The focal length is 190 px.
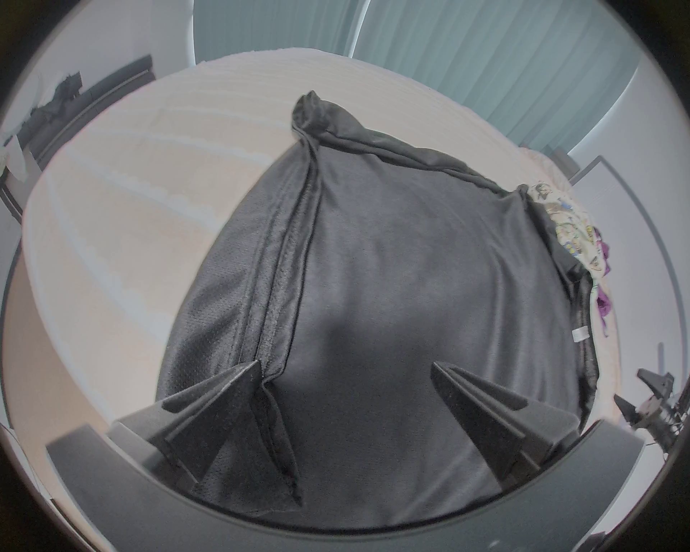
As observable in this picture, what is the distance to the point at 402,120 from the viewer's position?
0.880ft

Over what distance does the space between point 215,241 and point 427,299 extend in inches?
5.88

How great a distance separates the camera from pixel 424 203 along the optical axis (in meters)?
0.171

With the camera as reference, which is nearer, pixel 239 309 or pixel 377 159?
pixel 239 309

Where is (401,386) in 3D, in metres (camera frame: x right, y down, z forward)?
(0.033, 0.063, 0.095)

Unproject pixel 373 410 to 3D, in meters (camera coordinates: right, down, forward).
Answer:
(0.015, 0.072, 0.086)

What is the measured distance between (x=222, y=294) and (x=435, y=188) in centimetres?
22.7

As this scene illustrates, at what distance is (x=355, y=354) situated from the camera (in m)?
0.098

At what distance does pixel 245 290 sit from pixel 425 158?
0.242 meters

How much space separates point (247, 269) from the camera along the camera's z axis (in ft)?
0.333

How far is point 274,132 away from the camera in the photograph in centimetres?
16.8

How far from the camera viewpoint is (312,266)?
0.380ft

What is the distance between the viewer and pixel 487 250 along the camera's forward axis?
168 mm

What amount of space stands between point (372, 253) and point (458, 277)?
7.9cm

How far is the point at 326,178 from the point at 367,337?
0.133 metres

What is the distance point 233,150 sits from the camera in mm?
145

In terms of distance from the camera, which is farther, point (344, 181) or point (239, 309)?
point (344, 181)

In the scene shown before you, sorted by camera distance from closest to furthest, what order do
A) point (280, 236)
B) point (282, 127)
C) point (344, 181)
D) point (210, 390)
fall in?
point (210, 390), point (280, 236), point (344, 181), point (282, 127)

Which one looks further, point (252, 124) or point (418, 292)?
point (252, 124)

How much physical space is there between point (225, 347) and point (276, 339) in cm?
2.7

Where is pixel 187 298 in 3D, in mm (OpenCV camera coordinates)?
(-89, 13, 86)

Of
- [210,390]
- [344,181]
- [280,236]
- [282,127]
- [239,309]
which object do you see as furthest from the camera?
[282,127]

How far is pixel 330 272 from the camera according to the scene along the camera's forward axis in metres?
0.117
